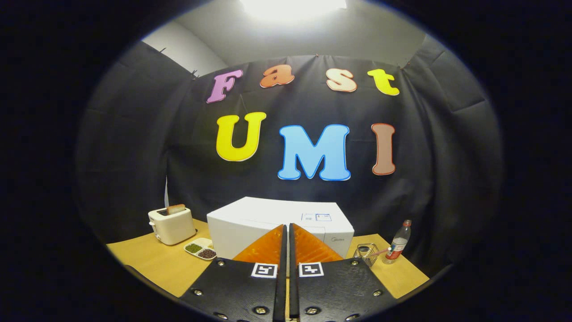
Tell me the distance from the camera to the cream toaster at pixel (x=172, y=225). 409 mm.
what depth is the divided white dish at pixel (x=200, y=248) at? 434 mm.
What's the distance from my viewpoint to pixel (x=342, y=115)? 645 mm.
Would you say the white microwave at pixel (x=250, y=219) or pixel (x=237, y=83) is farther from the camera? Pixel (x=237, y=83).
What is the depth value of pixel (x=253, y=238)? 314 mm.
